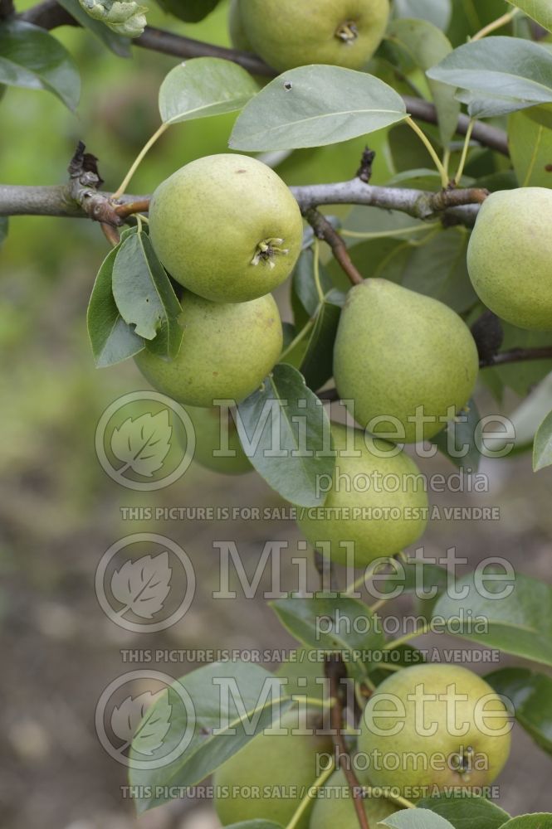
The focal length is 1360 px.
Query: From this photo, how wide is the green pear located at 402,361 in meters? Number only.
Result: 0.064
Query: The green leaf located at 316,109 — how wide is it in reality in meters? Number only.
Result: 0.034
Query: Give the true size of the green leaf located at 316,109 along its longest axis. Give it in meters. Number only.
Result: 0.069
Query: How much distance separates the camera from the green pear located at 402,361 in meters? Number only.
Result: 0.601
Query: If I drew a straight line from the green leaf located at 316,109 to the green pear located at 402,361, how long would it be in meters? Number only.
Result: 0.115
